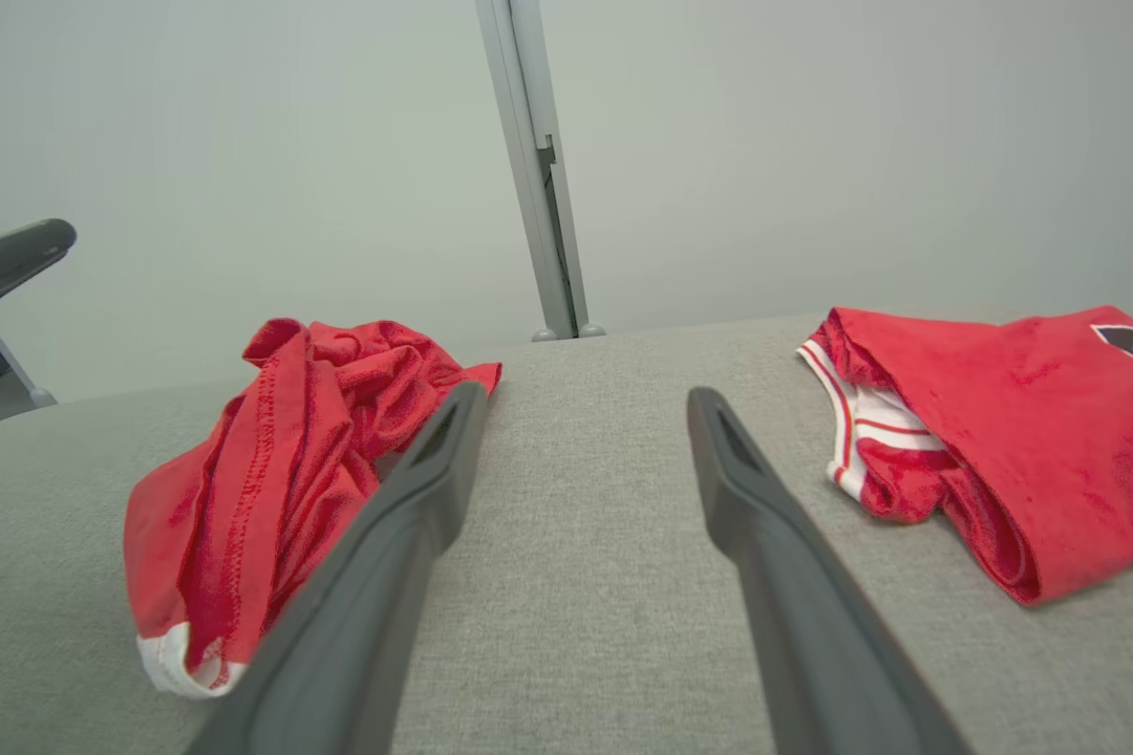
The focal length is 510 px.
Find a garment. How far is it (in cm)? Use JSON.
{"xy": [241, 512], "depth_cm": 17.3}
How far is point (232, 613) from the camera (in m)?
0.163
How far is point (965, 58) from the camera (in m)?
0.528
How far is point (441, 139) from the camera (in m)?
0.629
